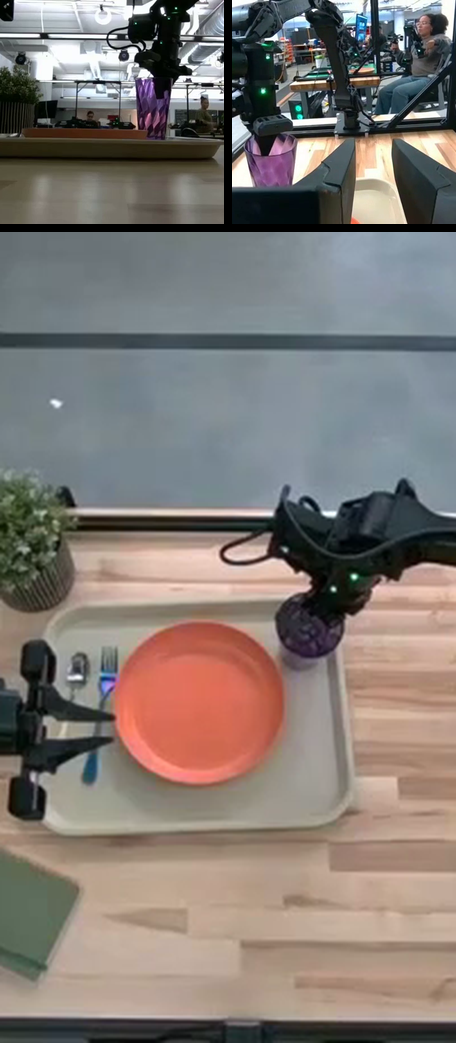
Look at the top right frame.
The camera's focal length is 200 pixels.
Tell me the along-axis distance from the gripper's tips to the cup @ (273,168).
Roughly 20.3 centimetres.
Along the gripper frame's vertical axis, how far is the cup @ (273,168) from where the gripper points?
15.6 centimetres down relative to the gripper axis.
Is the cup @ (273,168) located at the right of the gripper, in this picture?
No.
